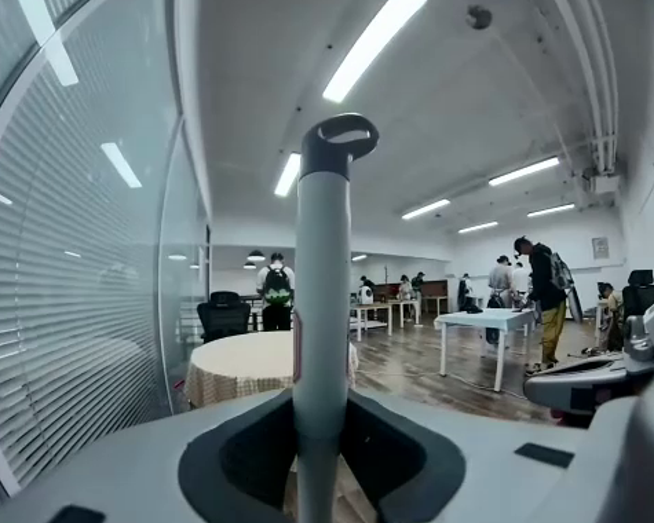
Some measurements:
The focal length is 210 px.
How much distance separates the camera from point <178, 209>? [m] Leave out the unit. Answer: 1.428
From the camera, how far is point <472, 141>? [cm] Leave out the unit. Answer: 315.4
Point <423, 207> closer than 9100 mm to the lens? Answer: Yes.
